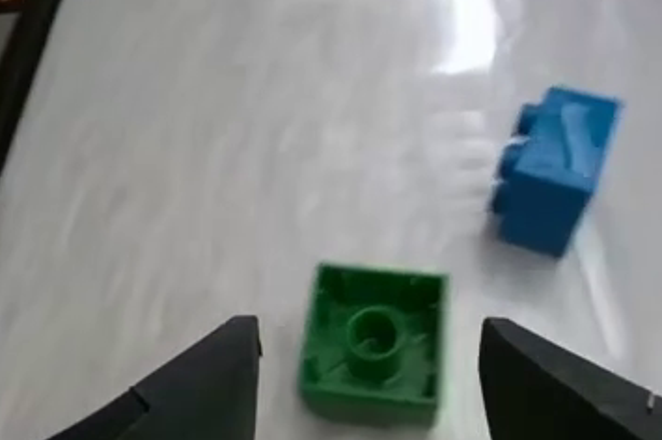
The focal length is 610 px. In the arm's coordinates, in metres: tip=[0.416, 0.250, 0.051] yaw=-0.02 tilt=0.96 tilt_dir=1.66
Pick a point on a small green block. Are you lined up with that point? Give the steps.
Small green block: at (370, 342)
Going straight down, the gripper lands at: (383, 407)
Offset right in the image ≈ -0.001 m
Offset up in the image ≈ 0.016 m
Image right, in the arm's axes = (cos(yaw), sin(yaw)) = (cos(-0.02), sin(-0.02)) = (1.000, -0.020)
Image up, in the arm's axes = (-sin(yaw), cos(yaw)) = (0.020, 1.000)
Move = offset right · image right + offset up · image up = -0.001 · (1.000, -0.020) + 0.016 · (0.020, 1.000) = (-0.001, 0.016) m
New position = tip + move = (0.416, 0.250) + (-0.001, 0.016) = (0.415, 0.266) m
Distance to move = √((-0.001)² + 0.016²) = 0.016 m
Lined up (within 0.02 m)? 0.016 < 0.02, so yes
